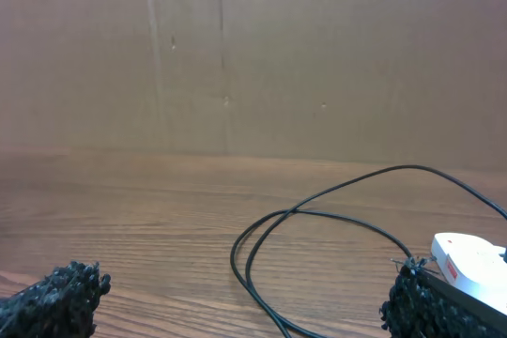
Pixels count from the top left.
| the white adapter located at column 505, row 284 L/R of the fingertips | Right. |
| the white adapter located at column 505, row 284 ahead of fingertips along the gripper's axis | 12.1 centimeters. |
